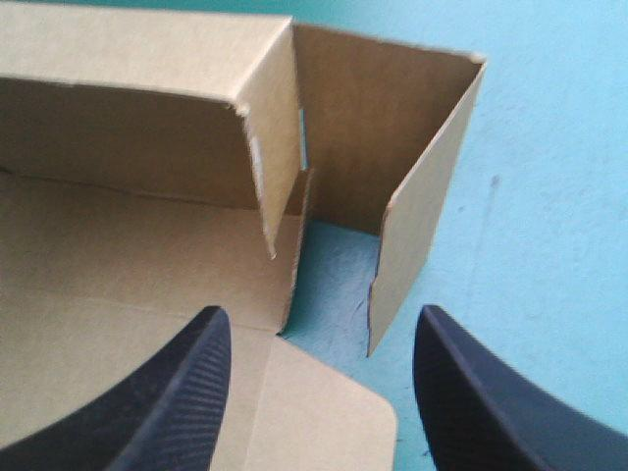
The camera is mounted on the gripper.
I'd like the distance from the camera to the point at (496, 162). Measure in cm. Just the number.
40.2
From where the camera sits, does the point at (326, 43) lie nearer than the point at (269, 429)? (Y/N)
Y
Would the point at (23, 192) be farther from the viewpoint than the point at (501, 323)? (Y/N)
Y
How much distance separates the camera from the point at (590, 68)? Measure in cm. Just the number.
42.4
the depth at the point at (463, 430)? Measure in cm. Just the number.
8.6
